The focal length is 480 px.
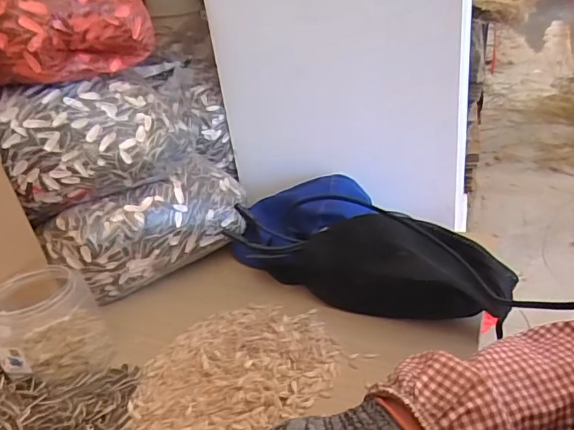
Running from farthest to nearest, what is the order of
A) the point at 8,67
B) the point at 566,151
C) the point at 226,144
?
1. the point at 566,151
2. the point at 226,144
3. the point at 8,67

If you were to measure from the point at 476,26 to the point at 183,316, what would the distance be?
4.055 ft

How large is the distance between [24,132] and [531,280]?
1.275 m

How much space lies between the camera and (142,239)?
0.621 m

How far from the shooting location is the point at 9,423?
0.471m

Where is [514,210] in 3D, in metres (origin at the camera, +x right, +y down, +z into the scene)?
(0.816, -0.016, 1.684)

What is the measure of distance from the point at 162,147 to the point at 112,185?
7.8 centimetres

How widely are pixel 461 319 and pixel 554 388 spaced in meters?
0.230

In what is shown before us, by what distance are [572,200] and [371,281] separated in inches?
58.62

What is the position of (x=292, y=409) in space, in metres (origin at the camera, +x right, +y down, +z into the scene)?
(0.006, 0.189, 0.471)

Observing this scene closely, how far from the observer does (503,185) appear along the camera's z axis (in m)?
1.877

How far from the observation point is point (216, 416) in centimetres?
46.4

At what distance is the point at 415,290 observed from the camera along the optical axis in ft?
1.784

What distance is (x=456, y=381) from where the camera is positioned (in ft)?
0.967

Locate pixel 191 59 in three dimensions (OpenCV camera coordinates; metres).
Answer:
(-0.160, -0.264, 0.832)

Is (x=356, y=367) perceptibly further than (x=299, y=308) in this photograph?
No

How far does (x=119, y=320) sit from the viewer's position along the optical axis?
2.039 ft

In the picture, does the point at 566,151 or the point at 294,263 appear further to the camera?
the point at 566,151

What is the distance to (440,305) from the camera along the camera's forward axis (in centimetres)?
53.5

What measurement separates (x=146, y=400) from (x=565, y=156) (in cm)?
204.6

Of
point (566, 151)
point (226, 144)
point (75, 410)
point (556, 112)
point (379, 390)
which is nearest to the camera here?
point (379, 390)

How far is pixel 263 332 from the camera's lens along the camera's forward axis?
558mm

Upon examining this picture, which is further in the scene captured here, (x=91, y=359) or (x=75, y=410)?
(x=91, y=359)
